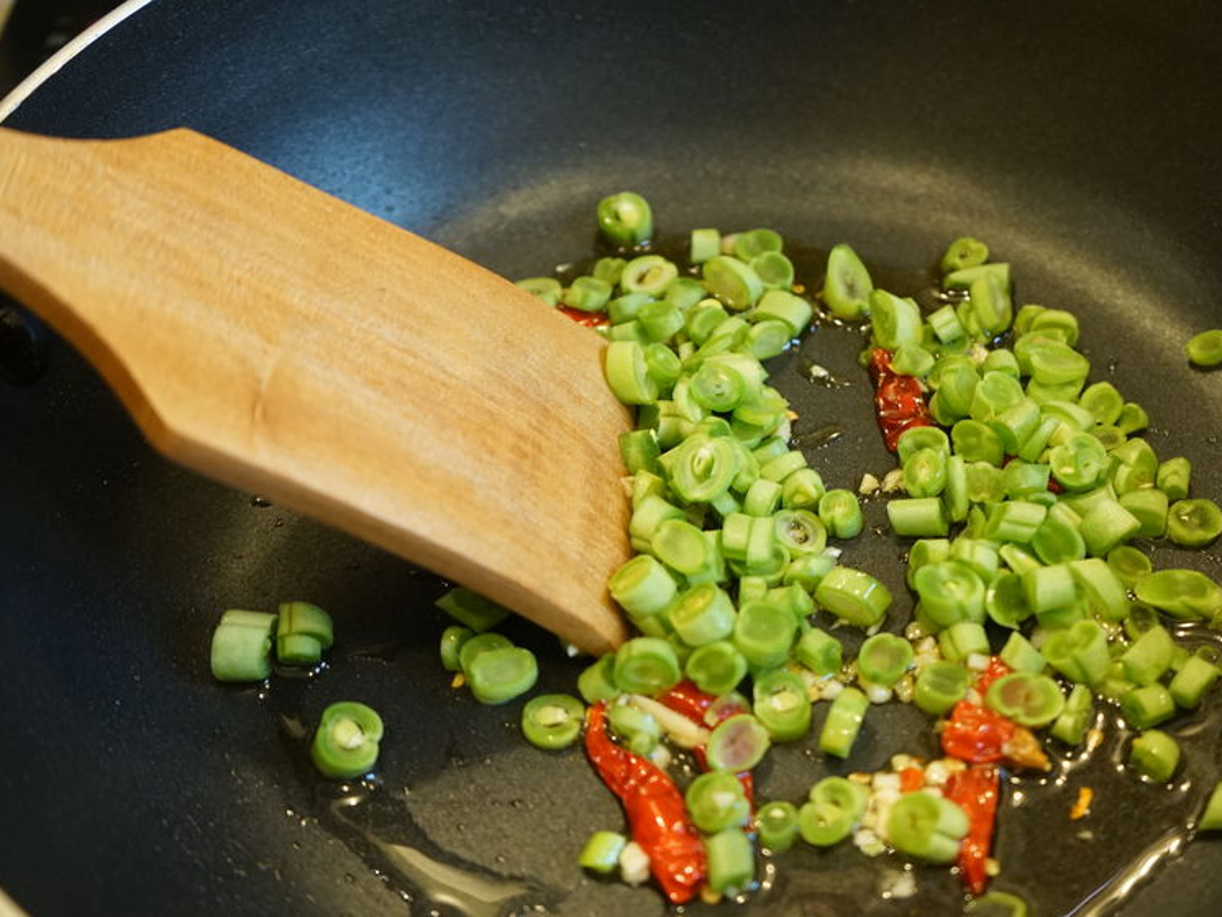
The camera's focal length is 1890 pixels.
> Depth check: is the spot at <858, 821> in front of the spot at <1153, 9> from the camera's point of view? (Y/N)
Y
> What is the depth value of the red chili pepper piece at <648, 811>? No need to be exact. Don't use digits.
Twenty-eight centimetres
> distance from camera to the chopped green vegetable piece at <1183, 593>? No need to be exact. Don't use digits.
Thirty centimetres
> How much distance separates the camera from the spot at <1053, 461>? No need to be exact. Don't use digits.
Thirty-one centimetres
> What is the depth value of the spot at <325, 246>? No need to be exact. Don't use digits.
Twenty-nine centimetres
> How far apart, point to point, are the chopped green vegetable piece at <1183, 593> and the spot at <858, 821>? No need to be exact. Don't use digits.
Six centimetres
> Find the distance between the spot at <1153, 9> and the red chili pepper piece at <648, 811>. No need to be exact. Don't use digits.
Sixteen centimetres
